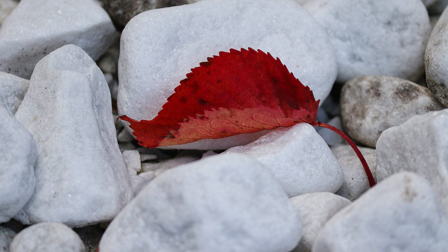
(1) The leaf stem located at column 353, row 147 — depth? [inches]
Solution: Depth: 8.3 inches.
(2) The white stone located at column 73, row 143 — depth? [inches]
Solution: Depth: 7.3 inches.
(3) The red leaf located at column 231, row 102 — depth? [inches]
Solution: Depth: 7.7 inches.
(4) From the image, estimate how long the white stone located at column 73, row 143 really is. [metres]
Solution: Roughly 0.056 metres.
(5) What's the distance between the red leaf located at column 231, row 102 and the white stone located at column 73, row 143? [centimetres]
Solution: About 5.2 centimetres apart.
